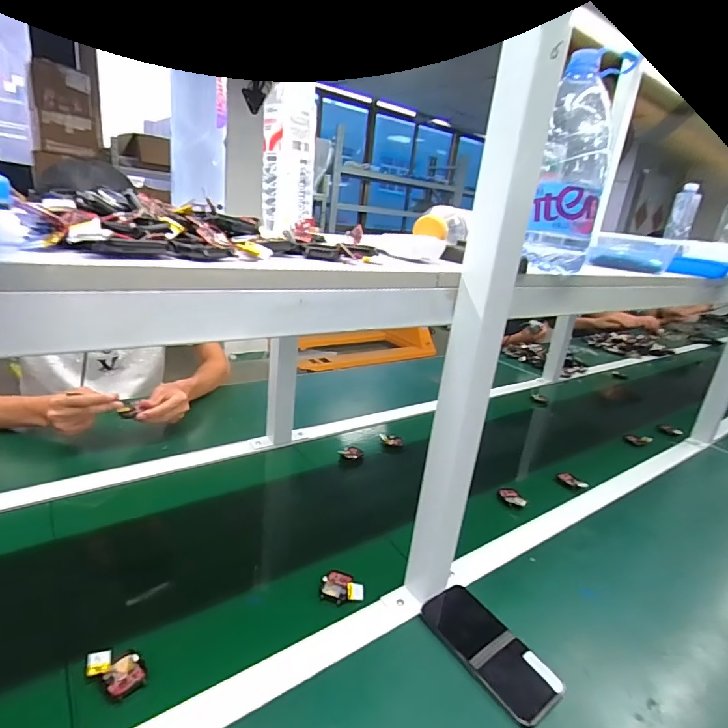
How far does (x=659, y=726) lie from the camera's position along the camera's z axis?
1.459ft

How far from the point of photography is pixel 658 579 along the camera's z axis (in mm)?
613

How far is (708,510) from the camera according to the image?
30.51 inches

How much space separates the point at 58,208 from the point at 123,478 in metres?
0.560

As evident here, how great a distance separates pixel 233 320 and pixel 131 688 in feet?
1.225

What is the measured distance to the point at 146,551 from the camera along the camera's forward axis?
1031 millimetres

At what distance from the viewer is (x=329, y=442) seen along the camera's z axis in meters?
0.879

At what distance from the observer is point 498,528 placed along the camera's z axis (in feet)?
2.596

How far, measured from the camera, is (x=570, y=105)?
0.497 m

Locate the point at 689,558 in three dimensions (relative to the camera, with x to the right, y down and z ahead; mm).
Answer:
(492, 294, 669)

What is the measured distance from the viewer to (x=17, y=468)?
2.466 ft

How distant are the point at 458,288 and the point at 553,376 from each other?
0.941 m

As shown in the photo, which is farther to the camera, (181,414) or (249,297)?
(181,414)

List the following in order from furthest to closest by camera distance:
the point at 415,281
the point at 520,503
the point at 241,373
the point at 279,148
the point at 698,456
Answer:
the point at 241,373
the point at 698,456
the point at 520,503
the point at 279,148
the point at 415,281

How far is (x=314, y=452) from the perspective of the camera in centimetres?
88.5

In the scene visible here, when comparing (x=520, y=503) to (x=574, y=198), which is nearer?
(x=574, y=198)

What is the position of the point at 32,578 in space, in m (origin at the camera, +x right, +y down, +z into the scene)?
(-0.730, 0.473, 0.976)

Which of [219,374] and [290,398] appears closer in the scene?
[290,398]

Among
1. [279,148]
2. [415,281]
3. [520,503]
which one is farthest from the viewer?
[520,503]

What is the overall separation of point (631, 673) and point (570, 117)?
0.621 meters

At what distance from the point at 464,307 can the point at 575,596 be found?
0.431m

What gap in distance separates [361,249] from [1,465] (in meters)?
0.732

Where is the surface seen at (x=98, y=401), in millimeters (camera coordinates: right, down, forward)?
(-453, 64, 755)
